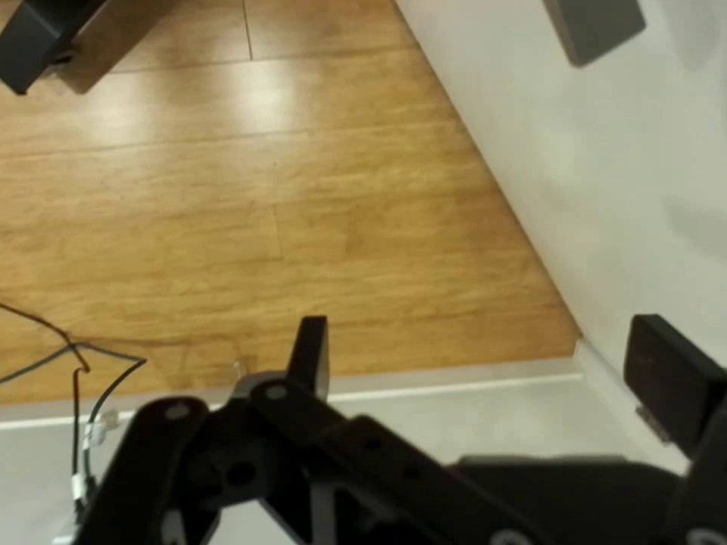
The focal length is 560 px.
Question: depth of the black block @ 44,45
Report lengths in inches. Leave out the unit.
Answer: 35.8

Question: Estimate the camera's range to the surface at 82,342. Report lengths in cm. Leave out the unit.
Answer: 123.6

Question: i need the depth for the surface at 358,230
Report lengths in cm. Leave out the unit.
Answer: 114.8

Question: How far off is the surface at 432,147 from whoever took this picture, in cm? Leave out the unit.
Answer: 109.6

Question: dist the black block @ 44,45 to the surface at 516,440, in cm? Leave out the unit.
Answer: 105.4

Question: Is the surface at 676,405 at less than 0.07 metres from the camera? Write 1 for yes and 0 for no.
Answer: 0

